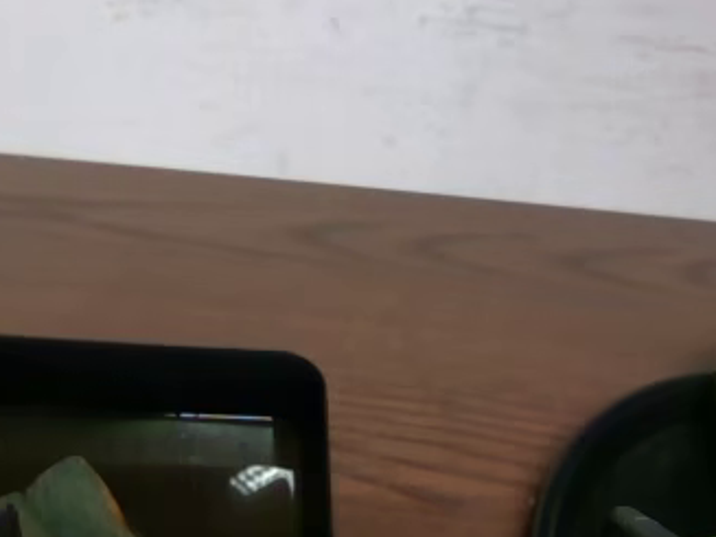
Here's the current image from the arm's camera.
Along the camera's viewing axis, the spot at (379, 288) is 18.8 in out.
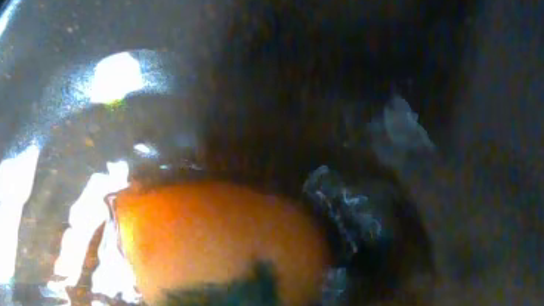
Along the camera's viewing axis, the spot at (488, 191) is 3.3 in out.
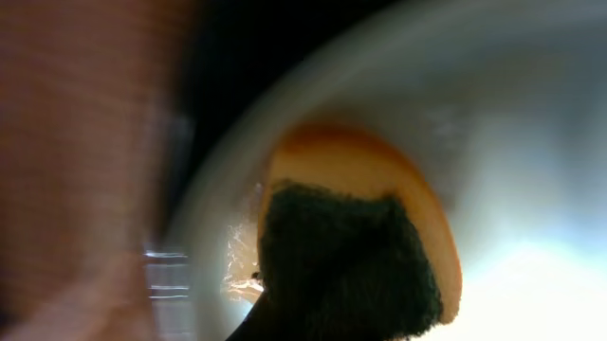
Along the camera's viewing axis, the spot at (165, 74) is 3.0 in out.
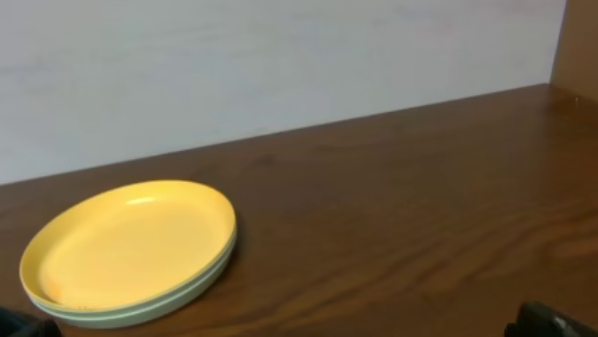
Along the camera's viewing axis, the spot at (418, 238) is 15.8 in out.
